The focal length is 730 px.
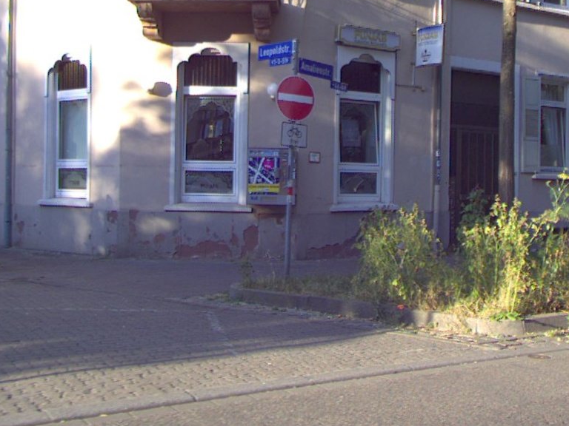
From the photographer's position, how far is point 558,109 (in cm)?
1837

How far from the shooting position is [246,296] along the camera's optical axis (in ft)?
31.3

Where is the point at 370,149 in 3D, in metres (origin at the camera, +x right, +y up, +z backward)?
(1.79, 1.30, -15.37)

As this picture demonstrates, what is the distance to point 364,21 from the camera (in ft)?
48.5

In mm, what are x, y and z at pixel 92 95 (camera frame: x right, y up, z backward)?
(-3837, 2271, -14363)

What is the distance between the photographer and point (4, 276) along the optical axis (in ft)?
36.1

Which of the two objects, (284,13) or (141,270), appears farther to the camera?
(284,13)

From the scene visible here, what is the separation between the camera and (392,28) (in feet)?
49.8

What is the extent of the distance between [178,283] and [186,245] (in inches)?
147

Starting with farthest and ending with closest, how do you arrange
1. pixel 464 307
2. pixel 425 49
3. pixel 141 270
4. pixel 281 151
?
pixel 425 49
pixel 281 151
pixel 141 270
pixel 464 307

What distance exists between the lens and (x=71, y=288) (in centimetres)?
986

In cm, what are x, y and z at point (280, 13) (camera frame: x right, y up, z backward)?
(-8, 370, -1390)

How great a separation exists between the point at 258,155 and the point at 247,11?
2.55 m

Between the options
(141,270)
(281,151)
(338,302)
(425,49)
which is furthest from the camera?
(425,49)

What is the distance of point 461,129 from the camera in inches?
655

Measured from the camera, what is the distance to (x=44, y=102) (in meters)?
15.4

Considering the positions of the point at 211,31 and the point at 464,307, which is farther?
the point at 211,31

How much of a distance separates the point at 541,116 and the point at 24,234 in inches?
499

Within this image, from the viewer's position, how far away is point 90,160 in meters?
14.5

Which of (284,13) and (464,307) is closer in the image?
(464,307)

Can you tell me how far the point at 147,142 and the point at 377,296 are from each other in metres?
7.04

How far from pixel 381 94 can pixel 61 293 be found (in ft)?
27.1

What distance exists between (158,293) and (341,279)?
2498 millimetres
